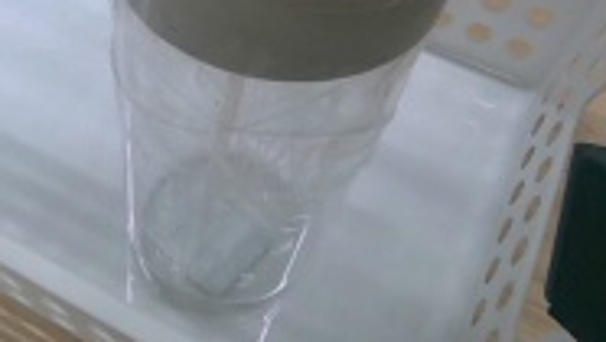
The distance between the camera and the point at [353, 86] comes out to 11.5 cm.
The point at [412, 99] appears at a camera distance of 25.7 cm.
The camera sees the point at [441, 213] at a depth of 23.9 cm.
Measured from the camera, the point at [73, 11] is 25.1 cm away.
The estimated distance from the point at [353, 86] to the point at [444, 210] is 13.2 cm.
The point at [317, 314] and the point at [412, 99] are 8.6 cm apart.
